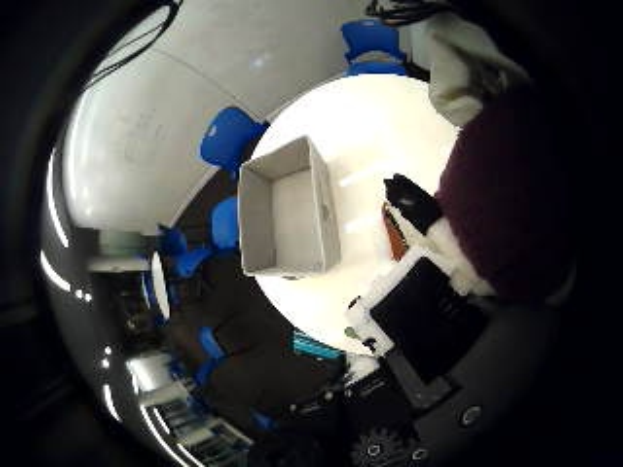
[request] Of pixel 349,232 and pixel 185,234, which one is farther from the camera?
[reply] Pixel 185,234 is deeper.
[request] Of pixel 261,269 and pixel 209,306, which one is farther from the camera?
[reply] Pixel 209,306 is deeper.
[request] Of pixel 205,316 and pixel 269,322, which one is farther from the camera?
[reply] Pixel 205,316 is deeper.
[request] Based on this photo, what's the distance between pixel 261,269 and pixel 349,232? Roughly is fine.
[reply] That's roughly 1 foot.
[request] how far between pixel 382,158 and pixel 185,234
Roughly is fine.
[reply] Looks like 12 feet.
